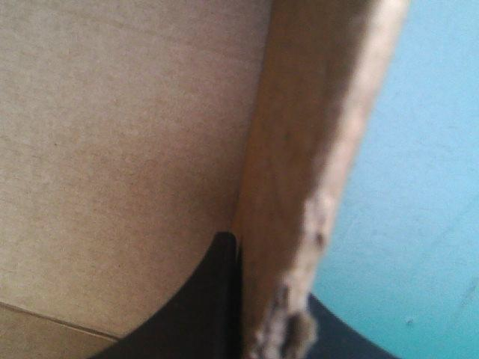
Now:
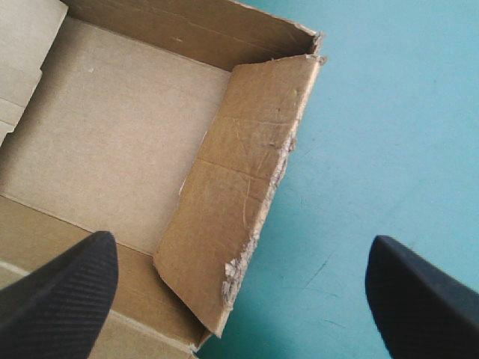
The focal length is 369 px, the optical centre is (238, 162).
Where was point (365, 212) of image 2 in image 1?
[414, 244]
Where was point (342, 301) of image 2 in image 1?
out of view
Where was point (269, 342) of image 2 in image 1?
out of view
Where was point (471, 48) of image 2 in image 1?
out of view
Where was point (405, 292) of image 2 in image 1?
on the gripper
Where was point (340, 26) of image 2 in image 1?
out of view
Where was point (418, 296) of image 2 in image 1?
on the gripper
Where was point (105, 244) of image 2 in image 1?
on the gripper
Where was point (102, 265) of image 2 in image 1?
on the gripper
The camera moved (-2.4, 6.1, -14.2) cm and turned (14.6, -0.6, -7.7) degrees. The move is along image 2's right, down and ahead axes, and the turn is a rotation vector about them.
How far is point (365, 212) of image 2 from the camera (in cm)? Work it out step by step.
Match in image 1: (414, 244)
Lens distortion: small
With the camera's turn undone = (414, 244) rotated by (-14.6, 0.6, 7.7) degrees = (417, 379)
Disparity in y = 379 - 212 = 167 px
Pixels from centre = 379 - 162 = 217 px
Depth = (focal length * move down - pixels from centre * move ahead) / disparity = (369 * 6.1 - 217 * (-14.2)) / 167 = (2250.9 - (-3081.4)) / 167 = 5332.3 / 167 = 31.9 cm
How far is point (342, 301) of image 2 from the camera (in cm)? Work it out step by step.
Match in image 1: out of view, so can't triangulate
Depth by eye ≈ 31.3 cm
